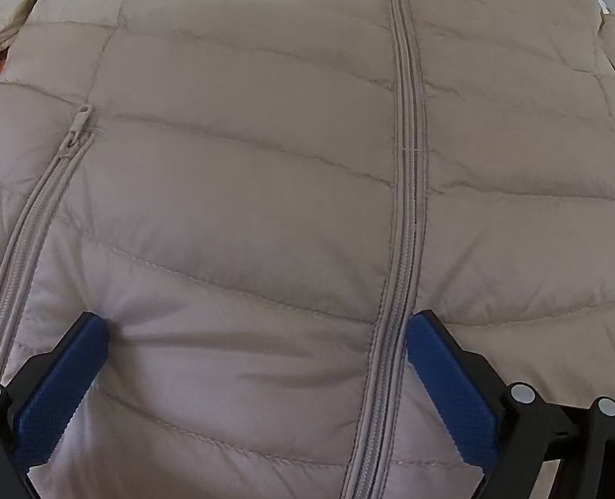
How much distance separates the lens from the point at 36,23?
12.6 cm

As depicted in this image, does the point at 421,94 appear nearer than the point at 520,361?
No

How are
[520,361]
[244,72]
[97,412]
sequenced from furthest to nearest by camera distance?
[244,72], [520,361], [97,412]

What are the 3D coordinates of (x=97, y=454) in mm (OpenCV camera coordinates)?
(-55, 60, 76)

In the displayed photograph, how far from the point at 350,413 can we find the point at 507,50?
19.3 cm

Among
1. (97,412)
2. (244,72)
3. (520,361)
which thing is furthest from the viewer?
(244,72)

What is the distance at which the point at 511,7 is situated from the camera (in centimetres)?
17.0

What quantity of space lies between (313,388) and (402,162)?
80 millimetres

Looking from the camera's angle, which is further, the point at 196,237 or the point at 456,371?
the point at 196,237

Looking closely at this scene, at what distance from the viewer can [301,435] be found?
3.45 inches

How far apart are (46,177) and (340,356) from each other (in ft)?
0.382

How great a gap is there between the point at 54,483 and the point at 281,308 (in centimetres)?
9.0

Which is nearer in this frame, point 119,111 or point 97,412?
point 97,412

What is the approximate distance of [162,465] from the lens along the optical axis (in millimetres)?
79

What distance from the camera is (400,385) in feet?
0.323

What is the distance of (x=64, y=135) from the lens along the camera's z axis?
0.110m

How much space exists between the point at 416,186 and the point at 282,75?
6.7 cm

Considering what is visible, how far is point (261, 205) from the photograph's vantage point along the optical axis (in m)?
0.109

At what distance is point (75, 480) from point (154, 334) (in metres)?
0.054

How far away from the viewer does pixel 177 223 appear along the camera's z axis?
0.338 ft

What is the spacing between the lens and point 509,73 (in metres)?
0.147

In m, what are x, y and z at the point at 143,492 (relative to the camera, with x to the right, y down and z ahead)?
(-0.041, 0.069, 0.075)

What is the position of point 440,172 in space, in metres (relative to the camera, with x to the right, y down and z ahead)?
(0.049, -0.026, 0.121)
